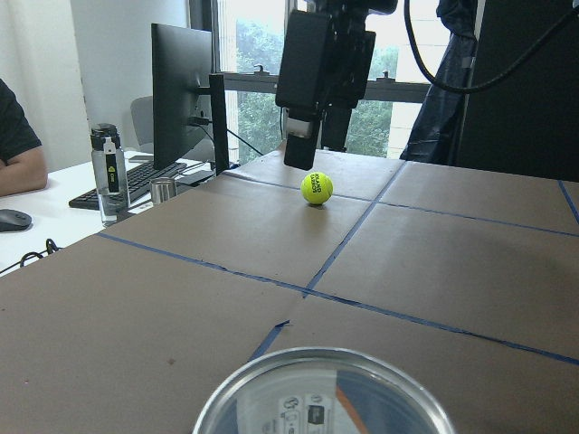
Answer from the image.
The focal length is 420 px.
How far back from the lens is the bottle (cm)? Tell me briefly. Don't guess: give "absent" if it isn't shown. I'd say 94.2 cm.
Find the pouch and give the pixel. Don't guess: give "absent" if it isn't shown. absent
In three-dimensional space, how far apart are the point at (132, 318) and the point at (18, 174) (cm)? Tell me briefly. The distance is about 88.8 cm.
